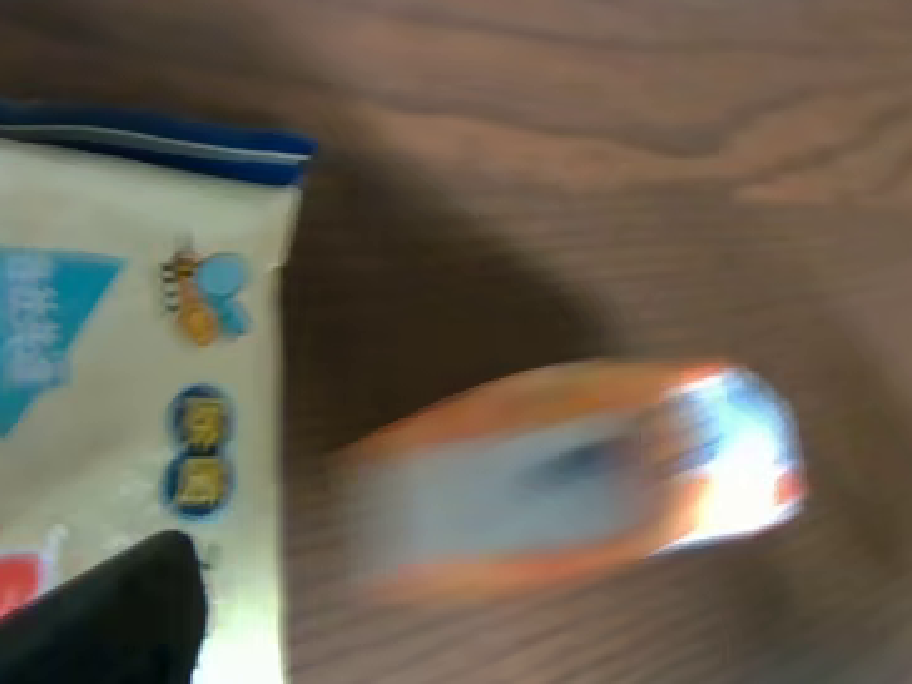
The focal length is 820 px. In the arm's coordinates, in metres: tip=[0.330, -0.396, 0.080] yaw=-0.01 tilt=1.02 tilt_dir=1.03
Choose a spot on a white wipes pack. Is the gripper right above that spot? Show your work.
White wipes pack: pixel (21, 254)
Where the gripper would land: (288, 589)
Offset right in the picture ~ -0.057 m
Offset up in the picture ~ 0.040 m
Picture right, in the arm's axes = (cos(yaw), sin(yaw)) = (cos(-0.01), sin(-0.01)) = (1.000, -0.010)
Picture up, in the arm's axes = (-sin(yaw), cos(yaw)) = (0.010, 1.000)
Move = offset right * picture right + offset up * picture up = -0.057 * (1.000, -0.010) + 0.040 * (0.010, 1.000) = (-0.057, 0.041) m
New position = tip + move = (0.330, -0.396) + (-0.057, 0.041) = (0.273, -0.355) m
Distance to move = sqrt((-0.057)**2 + 0.041**2) = 0.070 m
Lined up (within 0.02 m)? 0.070 >= 0.02, so no
